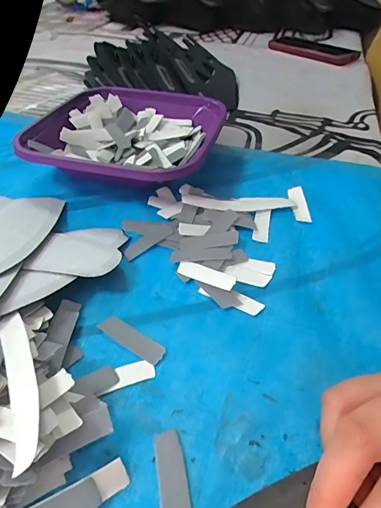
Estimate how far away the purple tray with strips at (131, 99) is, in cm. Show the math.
Edge pixels: (16, 135), (207, 154)
Real span ≈ 19.5 cm
Span in the image = √((207 − 16)² + (154 − 135)²) = 192 px
Focal length ≈ 360 px
Depth = focal length × real span / span in the image = 360 × 19.5 / 192 = 36.6 cm
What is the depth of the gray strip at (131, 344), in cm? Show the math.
Edge pixels: (103, 321), (162, 359)
Real span ≈ 4.4 cm
Span in the image = √((162 − 103)² + (359 − 321)²) = 70 px
Depth = focal length × real span / span in the image = 360 × 4.4 / 70 = 22.6 cm
